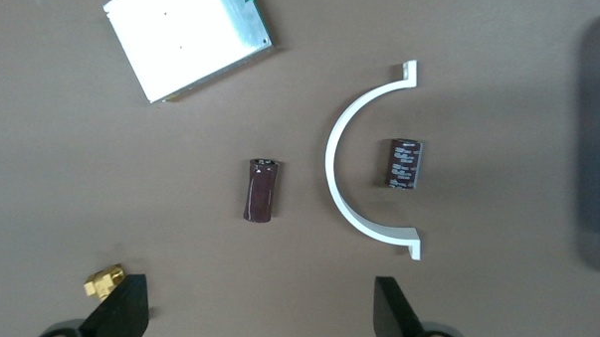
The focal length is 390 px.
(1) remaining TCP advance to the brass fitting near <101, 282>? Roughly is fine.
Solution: Around 25 centimeters.
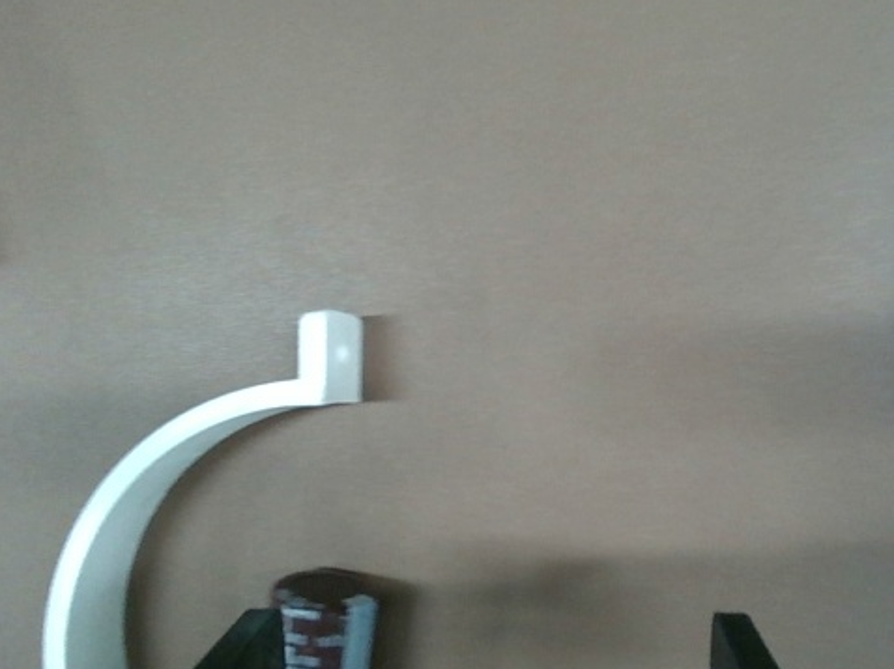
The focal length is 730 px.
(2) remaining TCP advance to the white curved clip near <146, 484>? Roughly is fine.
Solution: Around 4 centimeters.
